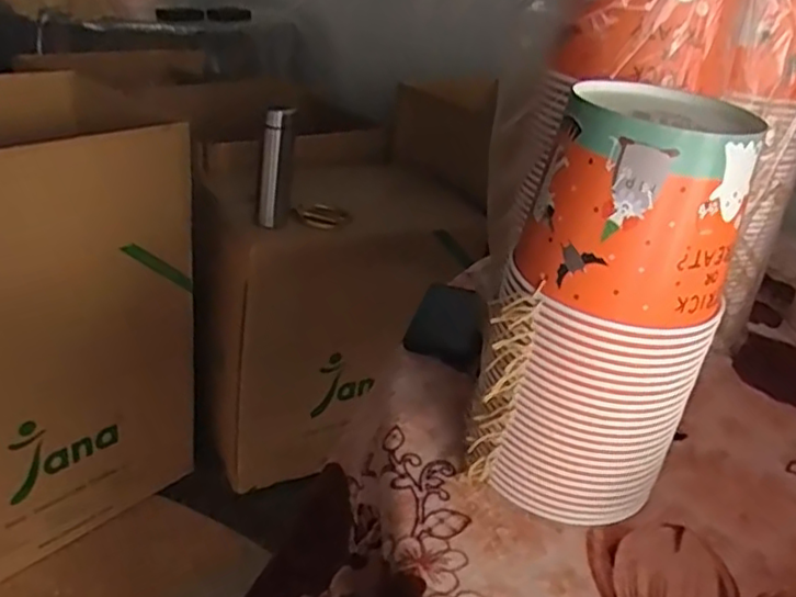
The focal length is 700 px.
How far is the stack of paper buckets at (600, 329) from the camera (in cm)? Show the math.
Edges: (685, 91), (541, 518)
Real size: about 34.7 cm
Size in pixels = sqrt((685 - 541)^2 + (518 - 91)^2) = 451 px
Depth = focal length * real size / size in pixels = 700 * 34.7 / 451 = 53.9 cm
